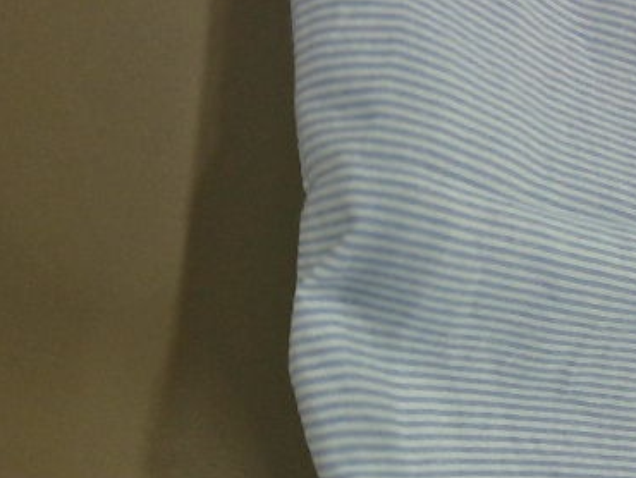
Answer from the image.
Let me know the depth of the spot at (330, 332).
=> 15.9 centimeters
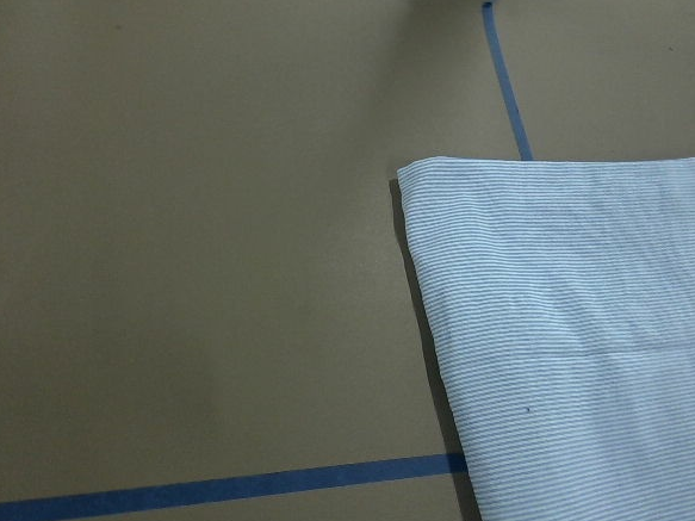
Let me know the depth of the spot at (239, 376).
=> 27.6 centimeters
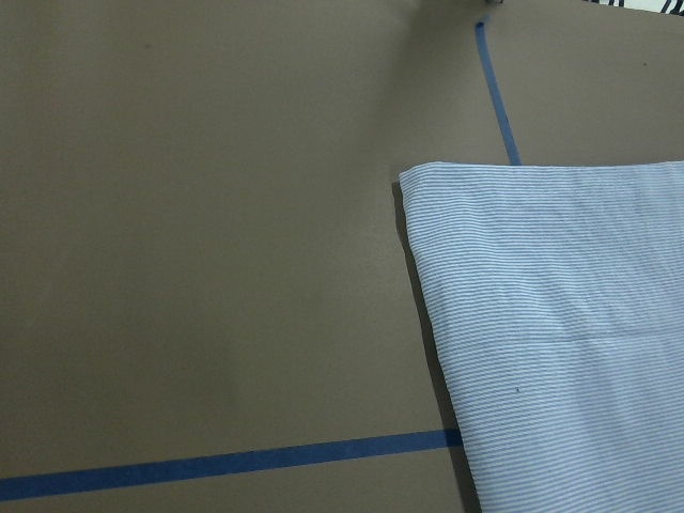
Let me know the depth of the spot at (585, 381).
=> 31.4 centimeters
